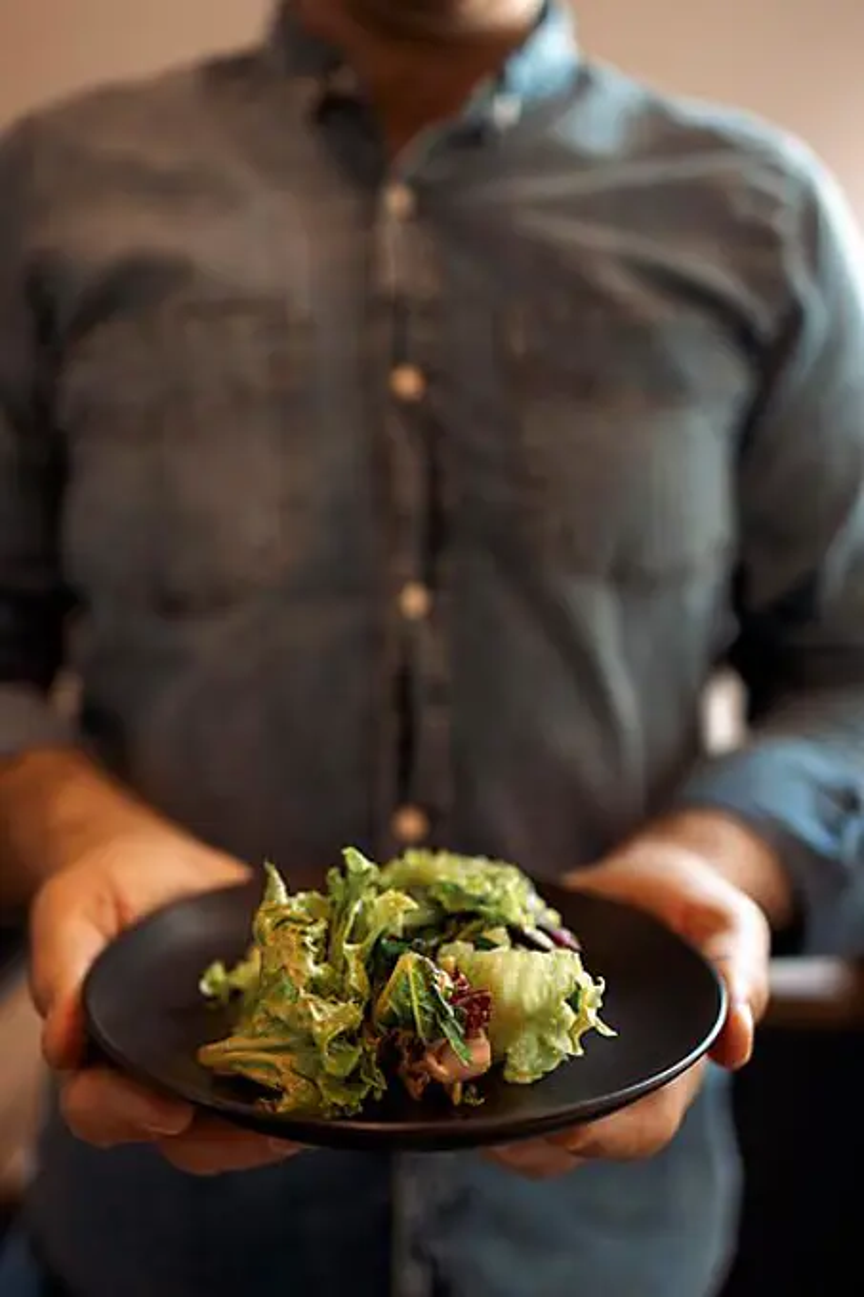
Operator: distance the black plate at (x=571, y=1095) and the green salad at (x=401, y=987)
Spell it out.
Robot: Sixty-eight millimetres
Operator: So how long's the green salad? Spell it out.
Robot: One hundred twenty-six millimetres
Operator: Work out how long the black plate is. Spell it out.
Robot: Two hundred seventeen millimetres
